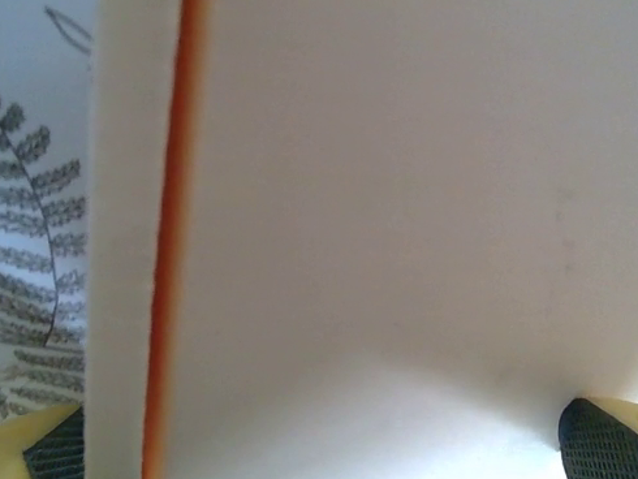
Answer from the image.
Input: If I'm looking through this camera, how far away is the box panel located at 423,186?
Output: 3.4 inches
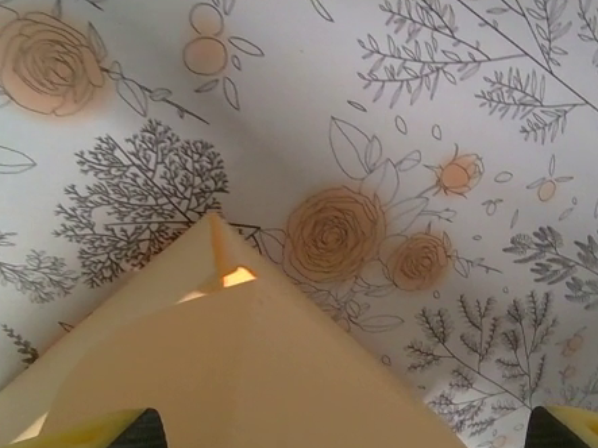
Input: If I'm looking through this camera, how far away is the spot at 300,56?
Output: 6.6 inches
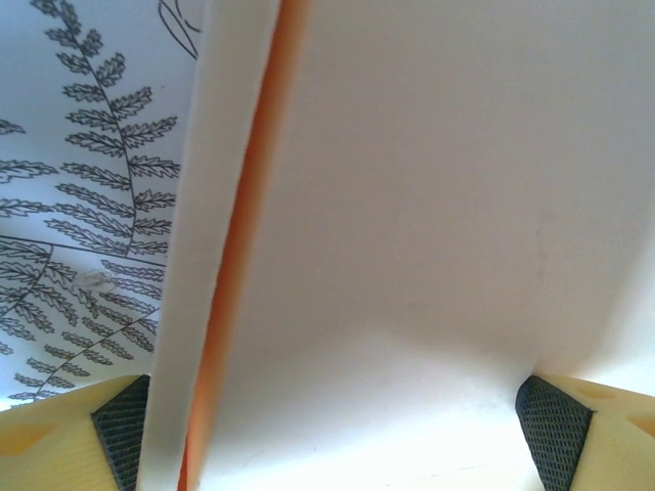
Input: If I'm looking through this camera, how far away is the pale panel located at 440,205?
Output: 3.4 inches
